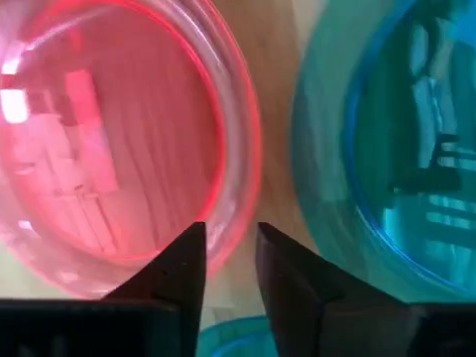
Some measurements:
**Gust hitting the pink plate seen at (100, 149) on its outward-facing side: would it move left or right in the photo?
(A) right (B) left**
(A)

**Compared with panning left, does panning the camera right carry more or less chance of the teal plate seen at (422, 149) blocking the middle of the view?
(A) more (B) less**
(A)

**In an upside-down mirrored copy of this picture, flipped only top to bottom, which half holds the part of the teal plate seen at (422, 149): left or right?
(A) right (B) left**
(A)

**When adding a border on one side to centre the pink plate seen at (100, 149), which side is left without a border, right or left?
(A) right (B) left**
(A)

